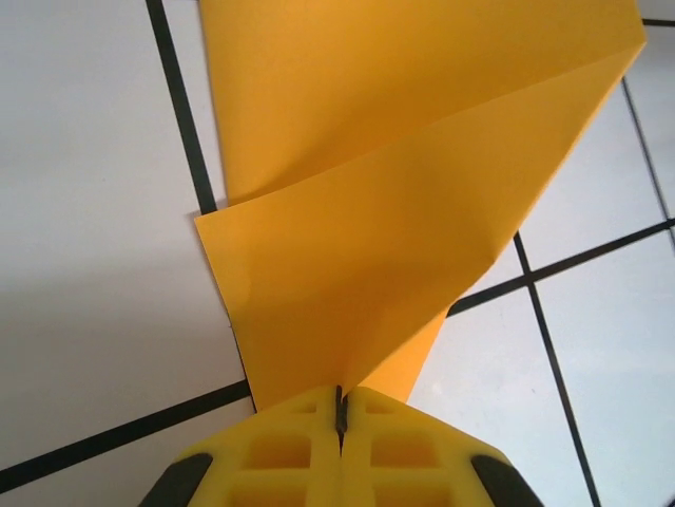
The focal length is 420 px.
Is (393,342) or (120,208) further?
(393,342)

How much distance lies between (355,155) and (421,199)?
0.023 meters

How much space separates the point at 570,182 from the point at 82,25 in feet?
0.548

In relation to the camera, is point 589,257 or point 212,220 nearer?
point 212,220

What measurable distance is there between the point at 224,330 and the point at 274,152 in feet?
0.159

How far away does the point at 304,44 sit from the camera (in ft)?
0.395

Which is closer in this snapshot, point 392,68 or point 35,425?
point 35,425

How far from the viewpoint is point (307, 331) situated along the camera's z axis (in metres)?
0.106

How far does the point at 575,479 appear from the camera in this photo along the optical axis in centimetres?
13.9

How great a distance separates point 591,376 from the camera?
0.150 meters

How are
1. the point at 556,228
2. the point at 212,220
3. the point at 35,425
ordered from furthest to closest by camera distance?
the point at 556,228 → the point at 212,220 → the point at 35,425

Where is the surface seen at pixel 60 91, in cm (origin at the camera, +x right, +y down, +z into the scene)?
(-6.1, -3.6, 9.1)

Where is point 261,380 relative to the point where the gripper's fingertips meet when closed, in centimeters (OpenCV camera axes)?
(-1.9, -0.5, 0.6)

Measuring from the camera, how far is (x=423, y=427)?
0.073m

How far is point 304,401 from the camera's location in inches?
3.27

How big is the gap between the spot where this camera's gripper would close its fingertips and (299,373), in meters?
0.015

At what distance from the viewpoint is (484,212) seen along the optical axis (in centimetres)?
13.0

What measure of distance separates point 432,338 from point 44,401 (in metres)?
0.095

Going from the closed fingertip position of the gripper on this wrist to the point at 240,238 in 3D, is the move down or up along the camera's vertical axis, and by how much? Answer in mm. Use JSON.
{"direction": "up", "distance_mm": 39}

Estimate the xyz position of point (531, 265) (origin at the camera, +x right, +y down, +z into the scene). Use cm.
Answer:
(6.9, 0.3, 14.6)

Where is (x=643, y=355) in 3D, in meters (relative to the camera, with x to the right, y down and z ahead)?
(0.124, 0.040, 0.166)

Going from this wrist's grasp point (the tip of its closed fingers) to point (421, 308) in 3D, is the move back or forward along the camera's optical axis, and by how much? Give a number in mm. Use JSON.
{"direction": "forward", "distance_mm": 25}

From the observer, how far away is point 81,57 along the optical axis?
0.308 ft

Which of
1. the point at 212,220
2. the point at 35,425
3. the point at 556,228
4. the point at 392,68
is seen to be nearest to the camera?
the point at 35,425

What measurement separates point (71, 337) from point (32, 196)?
30 millimetres

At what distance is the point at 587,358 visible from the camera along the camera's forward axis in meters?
0.151

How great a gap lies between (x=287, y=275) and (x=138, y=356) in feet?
0.126
